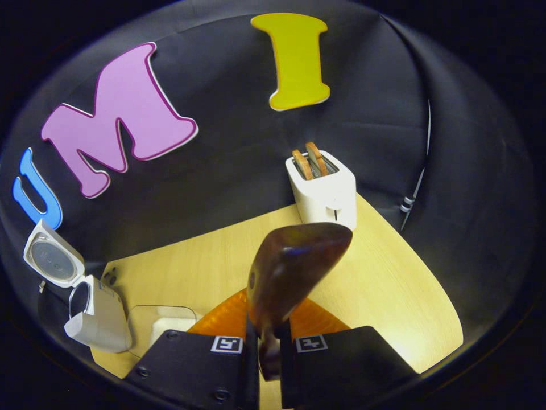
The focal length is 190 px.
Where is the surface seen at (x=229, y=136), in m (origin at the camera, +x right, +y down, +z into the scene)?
(-0.092, -0.170, 0.366)

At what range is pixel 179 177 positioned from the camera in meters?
0.395

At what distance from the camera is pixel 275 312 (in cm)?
7.0

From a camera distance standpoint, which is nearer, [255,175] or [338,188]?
[338,188]

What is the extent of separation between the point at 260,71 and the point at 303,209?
0.348 metres

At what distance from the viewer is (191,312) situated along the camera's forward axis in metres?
0.271

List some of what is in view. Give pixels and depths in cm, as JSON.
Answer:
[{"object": "wooden spoon", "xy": [294, 270], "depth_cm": 6.1}, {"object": "toaster", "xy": [325, 193], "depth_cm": 34.2}, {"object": "worktop", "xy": [396, 296], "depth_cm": 25.0}]

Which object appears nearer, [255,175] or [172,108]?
[172,108]

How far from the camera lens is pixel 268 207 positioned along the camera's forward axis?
0.575 m

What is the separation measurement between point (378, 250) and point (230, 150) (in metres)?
0.422

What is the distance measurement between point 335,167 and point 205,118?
0.996 ft

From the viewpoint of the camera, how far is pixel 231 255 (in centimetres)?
47.5

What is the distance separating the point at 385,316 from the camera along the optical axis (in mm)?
225

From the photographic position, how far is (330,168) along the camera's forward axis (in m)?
0.409

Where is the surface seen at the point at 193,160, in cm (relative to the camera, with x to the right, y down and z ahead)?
(-17.9, -11.6, 37.6)

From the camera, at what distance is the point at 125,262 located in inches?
21.81

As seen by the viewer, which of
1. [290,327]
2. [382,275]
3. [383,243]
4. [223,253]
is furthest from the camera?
[223,253]

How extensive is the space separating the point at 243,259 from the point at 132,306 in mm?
427
